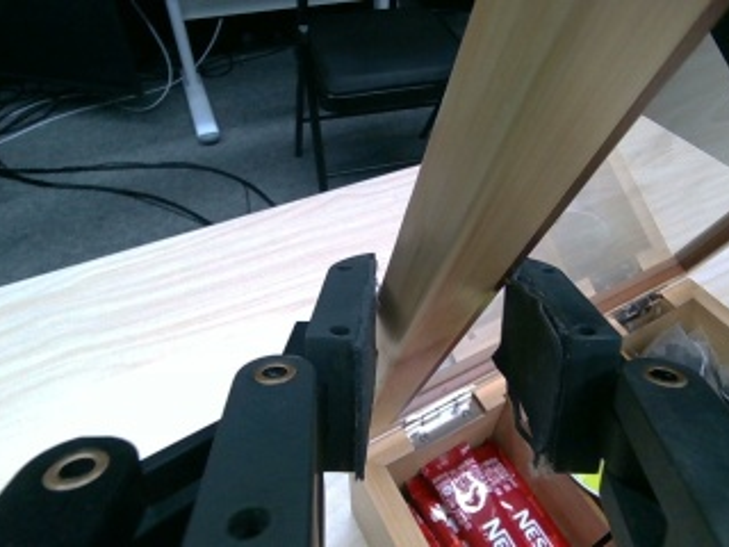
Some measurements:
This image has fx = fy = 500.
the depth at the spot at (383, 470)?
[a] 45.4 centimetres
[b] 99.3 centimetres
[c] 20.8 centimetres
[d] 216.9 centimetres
[c]
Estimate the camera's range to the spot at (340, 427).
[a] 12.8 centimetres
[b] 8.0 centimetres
[b]
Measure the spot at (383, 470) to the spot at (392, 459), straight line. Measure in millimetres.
6 millimetres
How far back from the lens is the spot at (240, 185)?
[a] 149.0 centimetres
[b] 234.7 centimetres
[a]
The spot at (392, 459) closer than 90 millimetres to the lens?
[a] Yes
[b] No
[b]
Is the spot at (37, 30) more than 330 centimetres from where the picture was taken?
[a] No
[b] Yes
[a]
